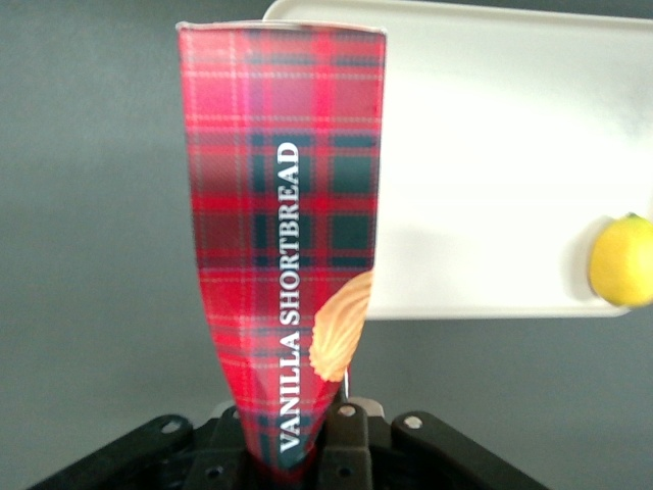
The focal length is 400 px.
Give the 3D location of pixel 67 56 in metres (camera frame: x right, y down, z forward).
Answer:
(-0.204, -0.151, 0.308)

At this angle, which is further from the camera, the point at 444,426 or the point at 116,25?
the point at 116,25

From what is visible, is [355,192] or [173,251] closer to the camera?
[355,192]

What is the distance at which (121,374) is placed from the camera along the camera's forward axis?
371 millimetres

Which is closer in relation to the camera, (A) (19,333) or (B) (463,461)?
(B) (463,461)

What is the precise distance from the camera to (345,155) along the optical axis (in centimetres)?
7.7

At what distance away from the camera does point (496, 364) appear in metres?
0.414

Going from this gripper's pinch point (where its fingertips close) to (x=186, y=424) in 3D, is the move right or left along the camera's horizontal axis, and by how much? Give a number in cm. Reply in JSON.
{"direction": "left", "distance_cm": 2.8}

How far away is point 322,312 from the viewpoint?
84mm

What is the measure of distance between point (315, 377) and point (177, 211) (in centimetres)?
29.4

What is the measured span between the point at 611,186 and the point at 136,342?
0.475m

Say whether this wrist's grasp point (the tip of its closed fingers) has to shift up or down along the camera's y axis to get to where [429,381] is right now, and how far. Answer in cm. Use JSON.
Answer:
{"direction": "down", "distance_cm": 8.3}

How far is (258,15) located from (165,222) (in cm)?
18.7

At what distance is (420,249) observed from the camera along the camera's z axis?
37.3 centimetres

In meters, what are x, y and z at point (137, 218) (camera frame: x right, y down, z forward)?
(-0.166, -0.027, 0.341)

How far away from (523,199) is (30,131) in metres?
0.431

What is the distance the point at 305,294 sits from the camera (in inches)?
3.28

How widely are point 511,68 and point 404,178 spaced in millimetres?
132

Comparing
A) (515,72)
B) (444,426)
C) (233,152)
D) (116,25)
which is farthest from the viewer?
(515,72)

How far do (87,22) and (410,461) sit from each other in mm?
370

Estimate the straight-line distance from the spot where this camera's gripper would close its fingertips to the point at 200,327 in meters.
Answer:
0.234

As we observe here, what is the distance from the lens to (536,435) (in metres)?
0.440

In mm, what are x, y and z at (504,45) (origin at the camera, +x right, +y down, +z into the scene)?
(151, -177, 339)

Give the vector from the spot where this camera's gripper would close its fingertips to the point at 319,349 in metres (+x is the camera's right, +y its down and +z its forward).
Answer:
(0.010, -0.031, -0.078)

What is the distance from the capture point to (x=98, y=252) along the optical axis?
1.127ft

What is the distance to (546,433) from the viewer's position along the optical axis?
441 mm

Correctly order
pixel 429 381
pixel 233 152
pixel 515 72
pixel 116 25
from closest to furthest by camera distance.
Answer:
pixel 233 152
pixel 116 25
pixel 515 72
pixel 429 381
